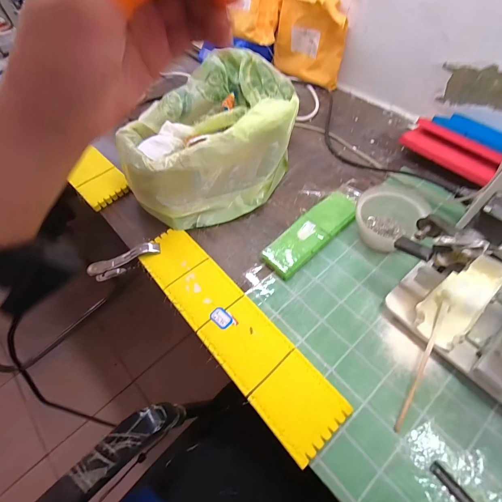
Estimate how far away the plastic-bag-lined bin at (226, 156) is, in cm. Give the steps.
Edges: (141, 207), (291, 82)
True size ~ 32.8 cm
Size in pixels = sqrt((291 - 141)**2 + (207 - 82)**2) = 195 px
Focal length ~ 290 px
Depth = focal length * true size / size in pixels = 290 * 32.8 / 195 = 48.8 cm
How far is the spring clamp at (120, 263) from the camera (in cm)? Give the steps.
Edges: (88, 275), (159, 246)
True size ~ 12.1 cm
Size in pixels = sqrt((159 - 88)**2 + (275 - 246)**2) = 77 px
Depth = focal length * true size / size in pixels = 290 * 12.1 / 77 = 45.6 cm
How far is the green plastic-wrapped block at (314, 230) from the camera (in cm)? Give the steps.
Edges: (271, 269), (350, 197)
True size ~ 16.5 cm
Size in pixels = sqrt((350 - 271)**2 + (269 - 197)**2) = 107 px
Depth = focal length * true size / size in pixels = 290 * 16.5 / 107 = 44.7 cm
